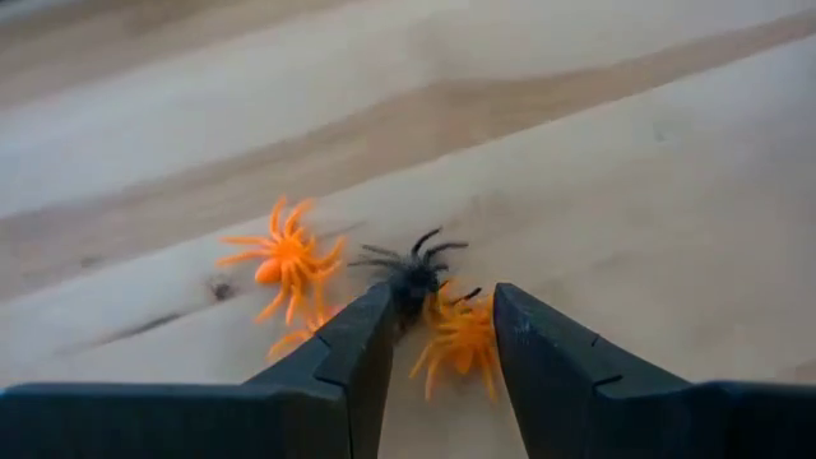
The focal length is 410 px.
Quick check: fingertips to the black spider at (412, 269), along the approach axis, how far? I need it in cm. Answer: 0.8 cm or so.
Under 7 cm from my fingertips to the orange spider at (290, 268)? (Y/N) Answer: Y
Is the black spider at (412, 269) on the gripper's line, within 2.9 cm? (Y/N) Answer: Y
